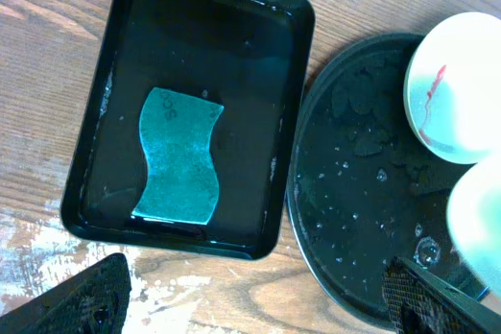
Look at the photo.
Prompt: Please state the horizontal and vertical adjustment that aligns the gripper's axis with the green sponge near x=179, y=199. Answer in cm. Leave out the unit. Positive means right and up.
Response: -7.3, -8.8

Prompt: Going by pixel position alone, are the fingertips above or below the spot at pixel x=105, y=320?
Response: above

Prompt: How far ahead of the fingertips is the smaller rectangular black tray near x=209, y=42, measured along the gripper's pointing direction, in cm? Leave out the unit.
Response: 27.5

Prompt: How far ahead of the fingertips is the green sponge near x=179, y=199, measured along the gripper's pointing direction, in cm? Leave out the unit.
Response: 17.7

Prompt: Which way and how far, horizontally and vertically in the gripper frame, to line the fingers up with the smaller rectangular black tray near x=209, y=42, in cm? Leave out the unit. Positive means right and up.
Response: -5.1, 4.1

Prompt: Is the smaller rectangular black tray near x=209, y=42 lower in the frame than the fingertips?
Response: no

